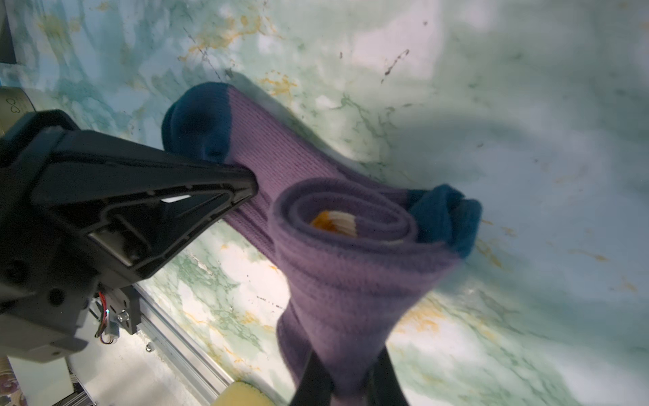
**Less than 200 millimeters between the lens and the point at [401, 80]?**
Yes.

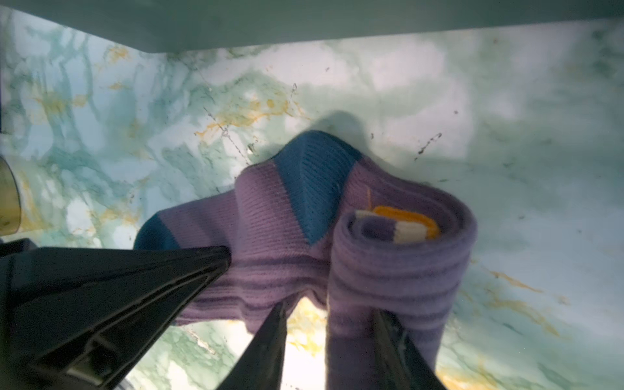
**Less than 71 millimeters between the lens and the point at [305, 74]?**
No.

